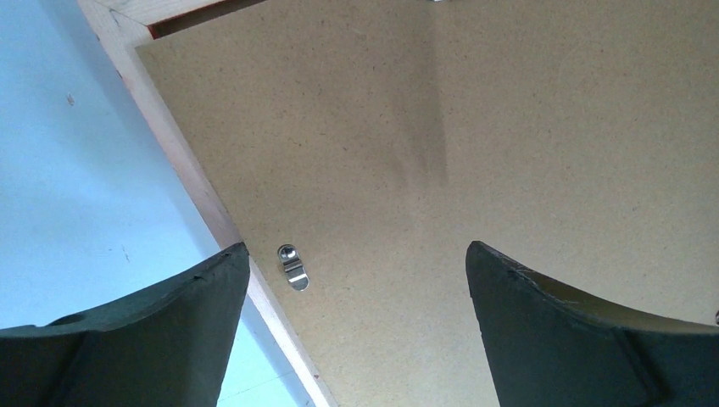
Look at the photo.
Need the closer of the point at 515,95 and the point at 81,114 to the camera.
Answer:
point at 81,114
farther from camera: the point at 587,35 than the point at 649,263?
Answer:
No
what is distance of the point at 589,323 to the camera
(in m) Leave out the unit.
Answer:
0.070
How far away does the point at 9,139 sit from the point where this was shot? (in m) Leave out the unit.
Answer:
0.131
